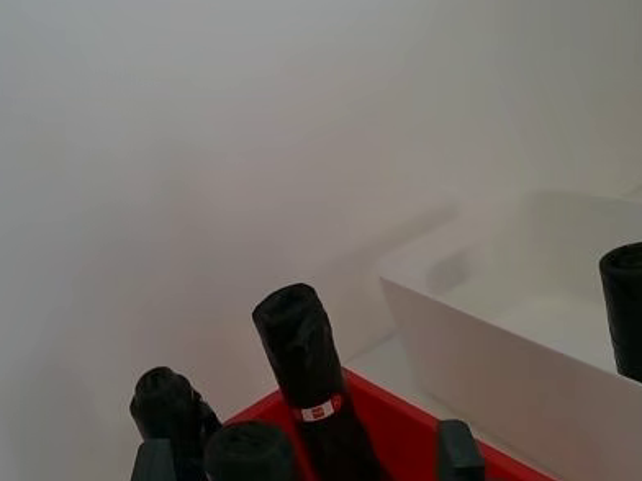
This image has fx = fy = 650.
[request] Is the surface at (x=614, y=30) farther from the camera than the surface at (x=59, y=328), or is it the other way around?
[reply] The surface at (x=614, y=30)
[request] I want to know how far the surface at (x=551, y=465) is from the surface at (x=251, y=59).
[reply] 14.8 inches
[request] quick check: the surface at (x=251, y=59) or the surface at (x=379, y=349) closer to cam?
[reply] The surface at (x=251, y=59)
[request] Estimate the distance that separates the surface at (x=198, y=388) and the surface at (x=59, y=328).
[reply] 5.3 inches
